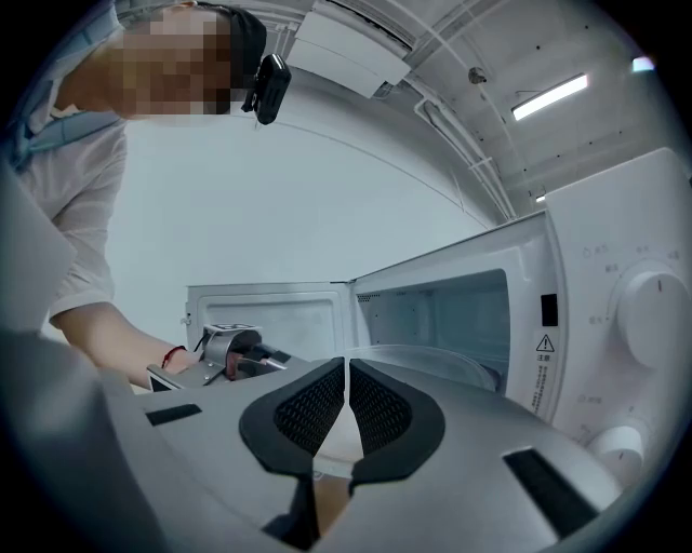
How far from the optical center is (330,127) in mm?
1036

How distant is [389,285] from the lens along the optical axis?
243 mm

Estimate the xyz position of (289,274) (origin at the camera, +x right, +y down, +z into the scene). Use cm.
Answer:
(-26.4, -1.0, 73.1)

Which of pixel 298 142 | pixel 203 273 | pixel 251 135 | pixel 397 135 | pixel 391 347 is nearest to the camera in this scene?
pixel 391 347

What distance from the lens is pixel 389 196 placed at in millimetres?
1201

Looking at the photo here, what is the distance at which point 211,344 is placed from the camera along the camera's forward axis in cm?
13.8

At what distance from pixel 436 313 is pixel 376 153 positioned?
1446mm

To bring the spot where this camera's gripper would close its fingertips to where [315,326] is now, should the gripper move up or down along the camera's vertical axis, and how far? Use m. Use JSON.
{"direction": "down", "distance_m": 0.050}

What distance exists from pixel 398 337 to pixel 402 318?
0.05m

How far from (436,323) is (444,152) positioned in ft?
10.67

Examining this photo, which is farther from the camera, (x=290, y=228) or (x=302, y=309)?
(x=290, y=228)

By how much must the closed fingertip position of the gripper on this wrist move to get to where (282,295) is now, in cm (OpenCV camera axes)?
(-11.9, -1.7, 20.5)

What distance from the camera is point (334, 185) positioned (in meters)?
0.95

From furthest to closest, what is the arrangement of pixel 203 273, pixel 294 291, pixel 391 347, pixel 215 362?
pixel 203 273
pixel 391 347
pixel 294 291
pixel 215 362

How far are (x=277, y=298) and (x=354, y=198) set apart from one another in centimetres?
91.4

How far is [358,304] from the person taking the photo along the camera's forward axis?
1.152 ft

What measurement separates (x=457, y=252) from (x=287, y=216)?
0.80 m

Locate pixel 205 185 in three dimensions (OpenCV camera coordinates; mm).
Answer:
(-674, -442, 579)

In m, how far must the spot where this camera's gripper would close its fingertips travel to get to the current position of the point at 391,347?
0.34

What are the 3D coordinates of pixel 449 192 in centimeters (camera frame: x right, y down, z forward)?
(140.8, -115.9, 188.8)

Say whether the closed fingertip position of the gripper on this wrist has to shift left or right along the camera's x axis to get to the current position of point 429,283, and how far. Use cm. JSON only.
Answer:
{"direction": "right", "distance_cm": 10.5}

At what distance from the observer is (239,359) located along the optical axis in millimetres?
151

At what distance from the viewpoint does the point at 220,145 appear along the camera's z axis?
62.2cm

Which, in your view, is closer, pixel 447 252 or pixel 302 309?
pixel 447 252

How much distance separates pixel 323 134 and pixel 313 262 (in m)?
1.01

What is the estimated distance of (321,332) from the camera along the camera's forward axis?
0.33 m

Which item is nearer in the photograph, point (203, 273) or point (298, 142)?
point (203, 273)
